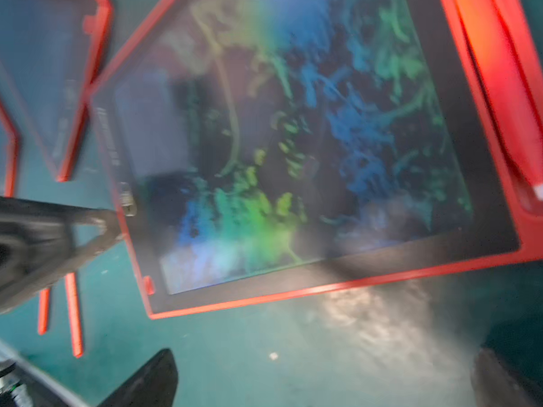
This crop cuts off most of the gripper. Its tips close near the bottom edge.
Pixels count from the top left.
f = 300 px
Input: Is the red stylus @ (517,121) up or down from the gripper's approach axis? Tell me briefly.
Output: It's up in the gripper's frame.
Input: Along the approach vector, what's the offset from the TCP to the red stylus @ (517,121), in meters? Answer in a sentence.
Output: In the gripper's forward direction, the gap from the tips to the red stylus @ (517,121) measures 0.025 meters.
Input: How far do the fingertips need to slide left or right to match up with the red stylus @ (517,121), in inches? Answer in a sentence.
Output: The off-center distance of the red stylus @ (517,121) from the gripper centerline is 2.0 inches right.
